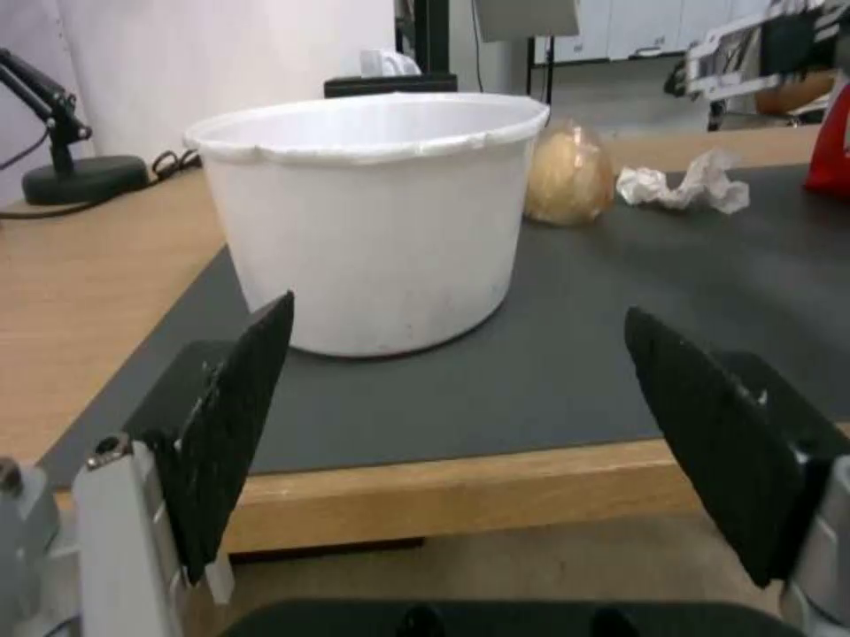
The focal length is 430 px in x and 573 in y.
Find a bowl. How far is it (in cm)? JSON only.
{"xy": [372, 220], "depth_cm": 19.7}
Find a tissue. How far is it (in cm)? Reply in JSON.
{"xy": [687, 186], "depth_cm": 40.8}
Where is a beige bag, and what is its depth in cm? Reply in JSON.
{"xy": [569, 172], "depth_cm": 38.0}
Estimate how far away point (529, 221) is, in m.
0.403
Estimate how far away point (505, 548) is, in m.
1.104
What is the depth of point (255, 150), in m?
0.189
